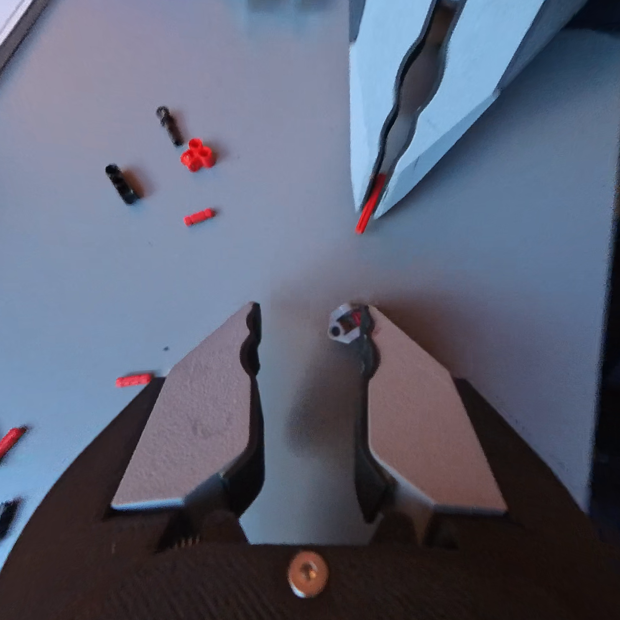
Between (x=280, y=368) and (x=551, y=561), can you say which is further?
(x=280, y=368)

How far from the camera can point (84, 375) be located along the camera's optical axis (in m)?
0.16

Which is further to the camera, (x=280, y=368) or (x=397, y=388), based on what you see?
(x=280, y=368)

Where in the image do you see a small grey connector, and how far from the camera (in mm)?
[345, 324], 156 mm

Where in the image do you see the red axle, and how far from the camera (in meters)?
[370, 202], 0.168 meters

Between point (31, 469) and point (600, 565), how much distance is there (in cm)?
19.8

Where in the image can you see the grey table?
(301,90)

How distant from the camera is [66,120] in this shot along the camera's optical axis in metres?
0.21

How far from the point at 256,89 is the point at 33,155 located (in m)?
0.13

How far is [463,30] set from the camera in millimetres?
133

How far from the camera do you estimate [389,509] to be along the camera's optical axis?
0.221 feet

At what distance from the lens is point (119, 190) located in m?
0.18

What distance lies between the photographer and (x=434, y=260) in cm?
17.1

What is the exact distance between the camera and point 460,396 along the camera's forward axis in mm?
85

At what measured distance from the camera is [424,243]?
17.5cm

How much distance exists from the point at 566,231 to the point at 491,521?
0.554 ft

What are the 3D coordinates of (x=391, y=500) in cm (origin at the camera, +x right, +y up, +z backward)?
(1.7, -4.0, -6.6)

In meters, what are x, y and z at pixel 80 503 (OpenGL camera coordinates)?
(-0.043, -0.036, -0.060)

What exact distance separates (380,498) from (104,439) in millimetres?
62

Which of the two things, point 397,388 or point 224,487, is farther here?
point 397,388
